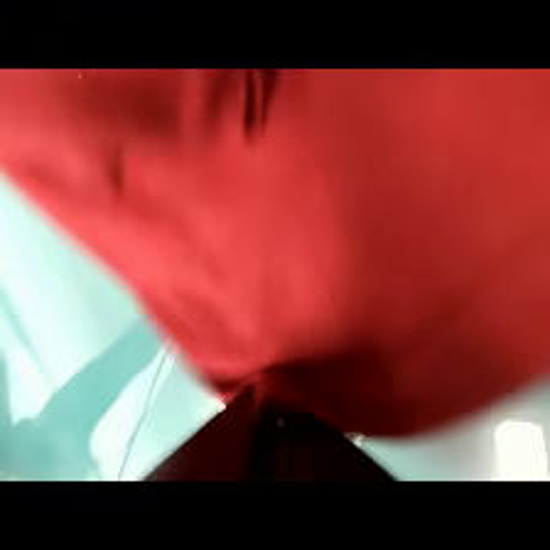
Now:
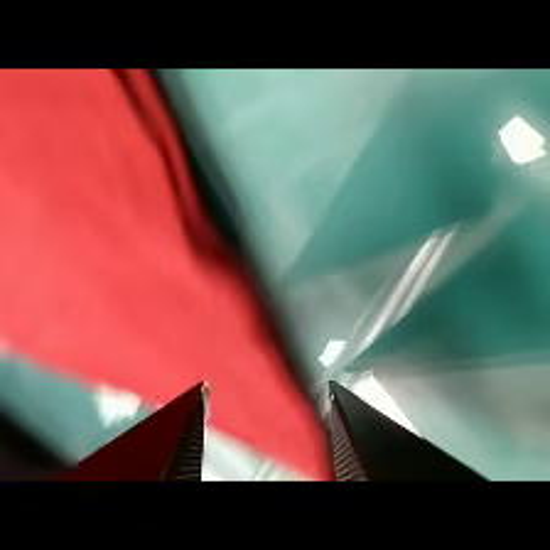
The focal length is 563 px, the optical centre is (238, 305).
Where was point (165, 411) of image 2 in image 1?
on the gripper
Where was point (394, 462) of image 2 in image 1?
on the gripper
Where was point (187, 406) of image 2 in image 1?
on the gripper
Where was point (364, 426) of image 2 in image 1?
on the gripper
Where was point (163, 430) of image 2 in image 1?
on the gripper
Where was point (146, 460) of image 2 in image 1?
on the gripper
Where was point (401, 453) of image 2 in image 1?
on the gripper
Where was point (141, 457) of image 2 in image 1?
on the gripper
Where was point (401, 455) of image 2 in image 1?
on the gripper
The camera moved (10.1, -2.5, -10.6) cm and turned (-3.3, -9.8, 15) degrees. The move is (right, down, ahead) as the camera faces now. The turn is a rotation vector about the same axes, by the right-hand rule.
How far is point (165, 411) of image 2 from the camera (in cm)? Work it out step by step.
Same point in image 1: it moves with the camera, so can't triangulate
Depth ≈ 14.0 cm
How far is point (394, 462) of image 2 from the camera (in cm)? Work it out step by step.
Same point in image 1: it moves with the camera, so can't triangulate
Depth ≈ 11.3 cm
